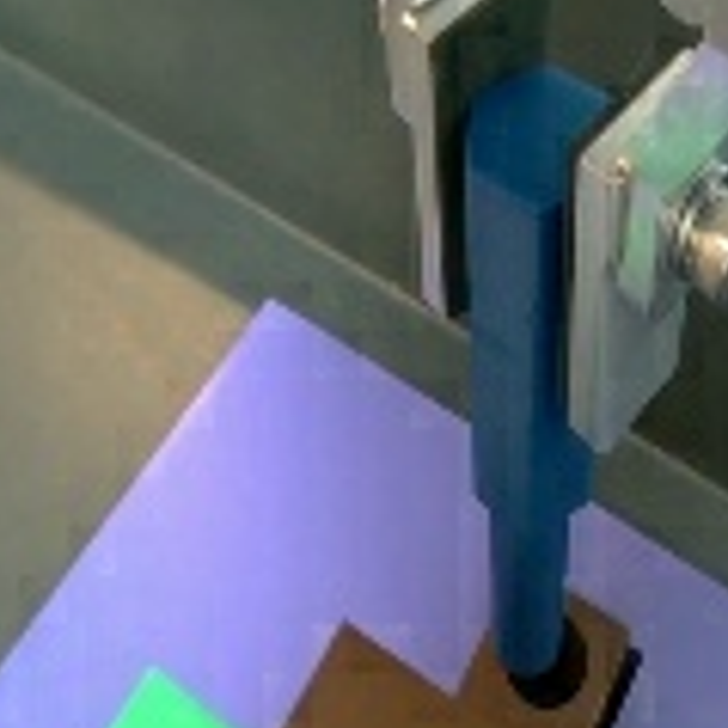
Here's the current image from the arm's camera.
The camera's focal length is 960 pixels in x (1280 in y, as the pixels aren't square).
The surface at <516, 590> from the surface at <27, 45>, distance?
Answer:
33.1 centimetres.
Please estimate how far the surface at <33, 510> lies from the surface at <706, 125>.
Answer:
26.6 centimetres.
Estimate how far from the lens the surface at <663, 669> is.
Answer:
21.6 centimetres.
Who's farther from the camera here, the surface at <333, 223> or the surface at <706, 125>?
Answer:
The surface at <333, 223>.
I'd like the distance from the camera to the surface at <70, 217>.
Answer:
39.0 centimetres.
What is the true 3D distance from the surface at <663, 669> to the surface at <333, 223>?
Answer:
19.3 centimetres.
